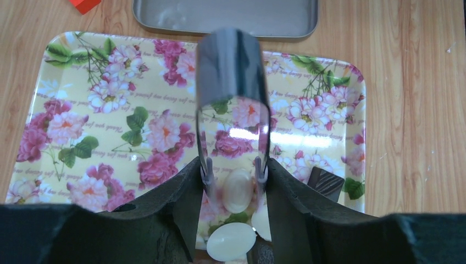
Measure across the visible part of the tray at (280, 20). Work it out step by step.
Actual size ≈ 18.3 cm
Edges: (137, 20), (317, 20)
Apparent size = 317 - 137 = 180 px
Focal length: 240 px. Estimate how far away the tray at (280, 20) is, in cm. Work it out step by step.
Depth = focal length × actual size / apparent size = 240 × 18.3 / 180 = 24.4 cm
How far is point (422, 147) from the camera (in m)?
0.23
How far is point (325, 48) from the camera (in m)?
0.24
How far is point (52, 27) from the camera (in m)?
0.23
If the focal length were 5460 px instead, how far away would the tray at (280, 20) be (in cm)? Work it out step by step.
Depth = focal length × actual size / apparent size = 5460 × 18.3 / 180 = 555.1 cm
